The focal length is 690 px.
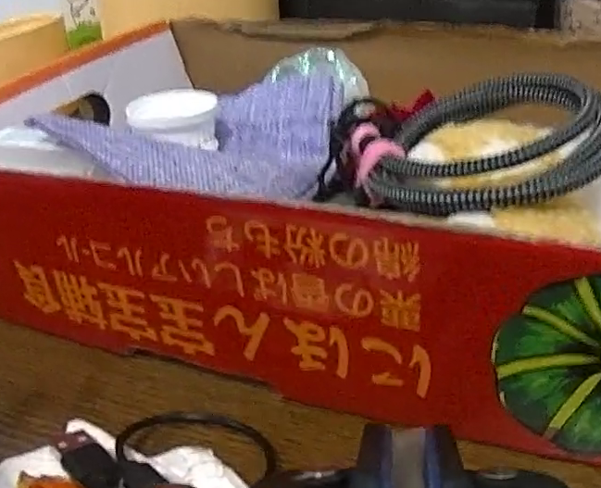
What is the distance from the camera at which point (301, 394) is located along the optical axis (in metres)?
0.204

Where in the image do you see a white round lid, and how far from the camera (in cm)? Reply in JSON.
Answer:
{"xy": [171, 115], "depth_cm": 28.7}

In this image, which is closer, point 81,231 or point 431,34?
point 81,231

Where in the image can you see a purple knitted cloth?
(239,138)

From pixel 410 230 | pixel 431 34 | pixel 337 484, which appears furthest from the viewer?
pixel 431 34

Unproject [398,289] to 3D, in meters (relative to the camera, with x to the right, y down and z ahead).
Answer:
(0.024, 0.011, 0.167)

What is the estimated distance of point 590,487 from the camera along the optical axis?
16.4 centimetres

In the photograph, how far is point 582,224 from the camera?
0.197 m

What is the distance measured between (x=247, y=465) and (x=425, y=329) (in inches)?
2.54

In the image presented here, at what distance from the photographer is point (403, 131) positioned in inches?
9.96

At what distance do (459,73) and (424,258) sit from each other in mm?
231

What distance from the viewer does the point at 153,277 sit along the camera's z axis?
204 mm

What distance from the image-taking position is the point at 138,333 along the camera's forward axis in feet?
0.734

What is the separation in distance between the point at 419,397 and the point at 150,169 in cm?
11.4

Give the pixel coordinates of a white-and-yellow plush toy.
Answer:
(591, 193)

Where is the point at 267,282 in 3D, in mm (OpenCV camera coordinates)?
(-9, 10, 185)

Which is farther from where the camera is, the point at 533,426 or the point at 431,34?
the point at 431,34

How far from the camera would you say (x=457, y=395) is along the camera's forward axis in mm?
177

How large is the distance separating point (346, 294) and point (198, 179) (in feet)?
0.260

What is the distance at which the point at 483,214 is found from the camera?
7.67 inches

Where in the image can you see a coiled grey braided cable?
(498, 147)
